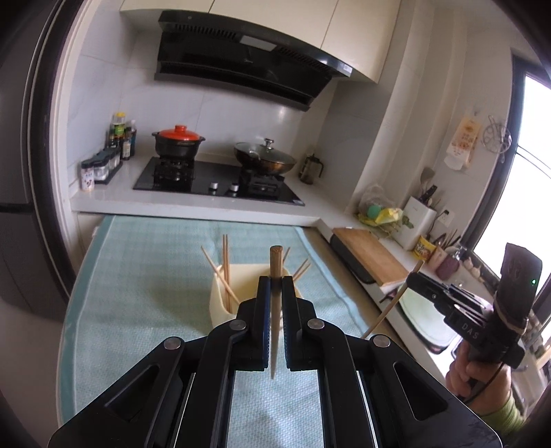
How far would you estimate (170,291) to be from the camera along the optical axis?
460 millimetres

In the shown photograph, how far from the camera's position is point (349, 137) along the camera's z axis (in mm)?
1068

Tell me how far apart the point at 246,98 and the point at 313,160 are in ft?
1.834

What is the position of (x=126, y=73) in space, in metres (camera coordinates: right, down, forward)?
(-0.786, -0.827, 0.699)

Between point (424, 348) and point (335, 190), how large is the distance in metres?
0.947

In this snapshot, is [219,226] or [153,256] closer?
[153,256]

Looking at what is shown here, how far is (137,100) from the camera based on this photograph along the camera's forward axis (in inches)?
32.38

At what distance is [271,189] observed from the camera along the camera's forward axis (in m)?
1.038

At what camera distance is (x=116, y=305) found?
36.2cm

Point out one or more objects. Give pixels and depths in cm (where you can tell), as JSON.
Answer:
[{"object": "wooden chopstick", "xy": [275, 262]}, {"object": "knife block", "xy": [418, 221], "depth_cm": 87.5}, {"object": "cream utensil holder", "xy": [224, 300]}, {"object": "light-blue towel", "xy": [144, 293], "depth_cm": 42.3}]

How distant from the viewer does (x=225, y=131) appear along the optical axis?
1.124 m

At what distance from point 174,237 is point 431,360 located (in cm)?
86.0

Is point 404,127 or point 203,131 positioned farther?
point 203,131

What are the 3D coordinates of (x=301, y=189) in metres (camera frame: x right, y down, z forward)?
(0.155, -0.221, 1.192)

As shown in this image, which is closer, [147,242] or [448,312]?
[448,312]

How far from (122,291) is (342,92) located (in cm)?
145.2

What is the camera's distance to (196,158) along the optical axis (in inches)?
44.52

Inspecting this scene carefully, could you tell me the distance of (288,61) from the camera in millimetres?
814
